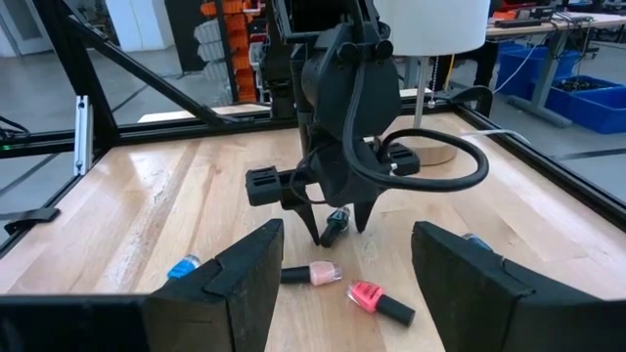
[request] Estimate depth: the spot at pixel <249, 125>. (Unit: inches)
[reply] Maybe 25.7 inches.
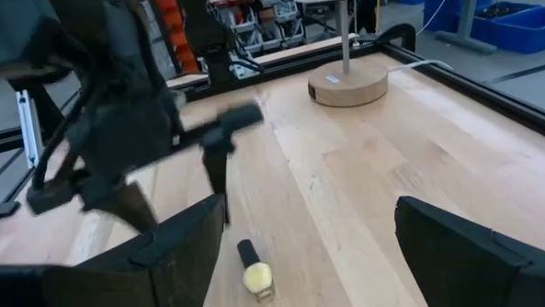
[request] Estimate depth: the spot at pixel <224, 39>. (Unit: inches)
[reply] Maybe 23.6 inches.
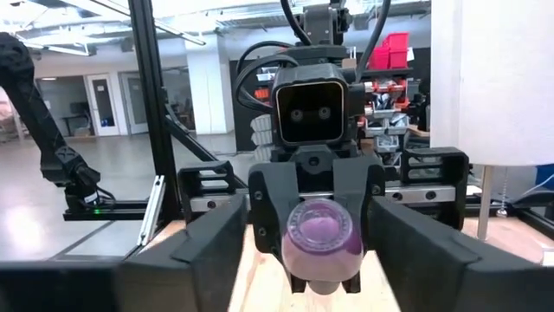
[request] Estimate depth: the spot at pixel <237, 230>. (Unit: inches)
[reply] Maybe 3.5 inches.
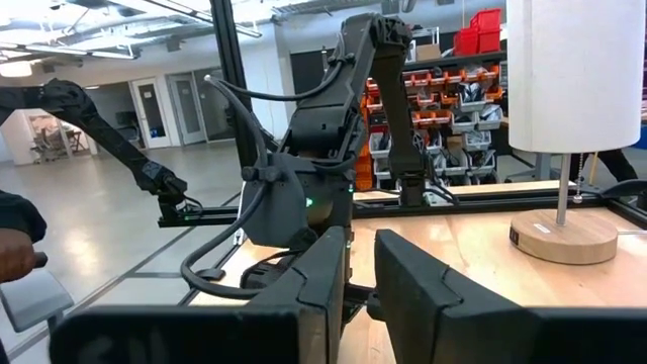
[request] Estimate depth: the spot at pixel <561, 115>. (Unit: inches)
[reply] Maybe 16.7 inches.
